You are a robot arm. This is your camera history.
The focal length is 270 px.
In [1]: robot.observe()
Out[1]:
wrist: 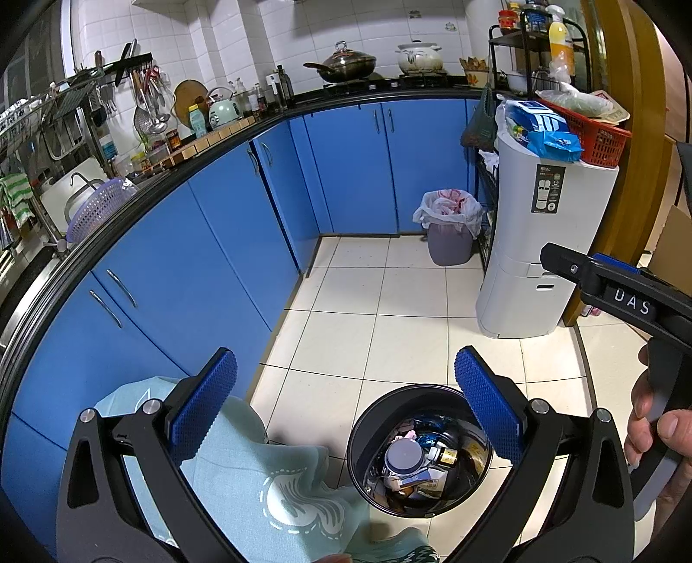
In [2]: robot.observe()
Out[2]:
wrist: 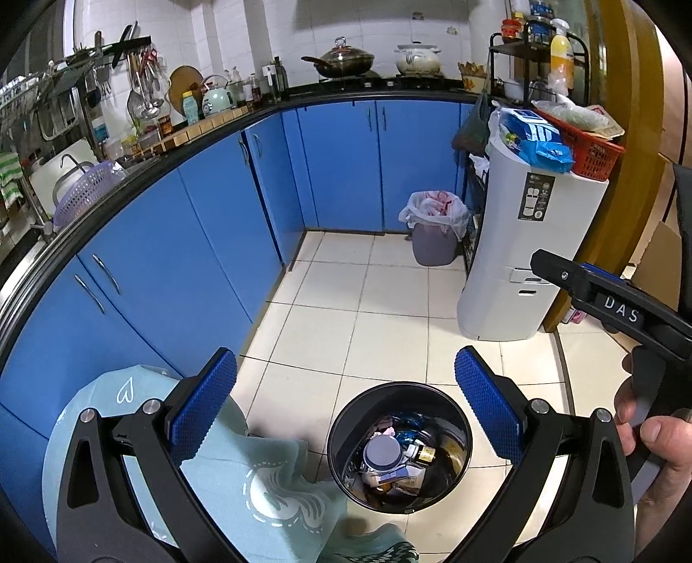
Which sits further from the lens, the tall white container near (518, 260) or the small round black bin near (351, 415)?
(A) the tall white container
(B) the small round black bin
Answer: (A) the tall white container
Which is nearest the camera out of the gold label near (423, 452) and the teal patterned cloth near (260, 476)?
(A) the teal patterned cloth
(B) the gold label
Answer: (A) the teal patterned cloth
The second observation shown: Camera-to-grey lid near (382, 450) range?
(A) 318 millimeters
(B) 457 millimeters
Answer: (B) 457 millimeters
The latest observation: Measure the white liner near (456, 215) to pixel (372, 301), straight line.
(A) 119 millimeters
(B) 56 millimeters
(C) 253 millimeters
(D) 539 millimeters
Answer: (D) 539 millimeters
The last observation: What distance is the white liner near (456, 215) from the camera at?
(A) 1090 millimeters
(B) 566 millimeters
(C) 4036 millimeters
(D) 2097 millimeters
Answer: (A) 1090 millimeters
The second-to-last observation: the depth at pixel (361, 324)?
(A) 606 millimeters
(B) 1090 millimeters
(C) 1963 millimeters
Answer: (B) 1090 millimeters
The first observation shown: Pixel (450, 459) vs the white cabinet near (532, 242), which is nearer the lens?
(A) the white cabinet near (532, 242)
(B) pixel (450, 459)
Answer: (B) pixel (450, 459)
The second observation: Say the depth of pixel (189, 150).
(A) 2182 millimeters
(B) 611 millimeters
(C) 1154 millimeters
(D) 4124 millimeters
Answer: (B) 611 millimeters
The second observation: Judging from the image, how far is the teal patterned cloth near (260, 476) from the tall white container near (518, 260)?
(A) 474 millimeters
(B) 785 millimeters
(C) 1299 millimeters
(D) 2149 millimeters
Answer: (B) 785 millimeters
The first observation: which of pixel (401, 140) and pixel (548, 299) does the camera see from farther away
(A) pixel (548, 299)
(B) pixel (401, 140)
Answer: (B) pixel (401, 140)
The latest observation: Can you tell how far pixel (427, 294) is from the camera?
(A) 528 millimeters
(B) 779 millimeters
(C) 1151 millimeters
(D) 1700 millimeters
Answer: (C) 1151 millimeters
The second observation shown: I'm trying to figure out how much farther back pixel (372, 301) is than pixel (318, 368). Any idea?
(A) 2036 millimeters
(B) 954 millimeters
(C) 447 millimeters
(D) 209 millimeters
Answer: (D) 209 millimeters
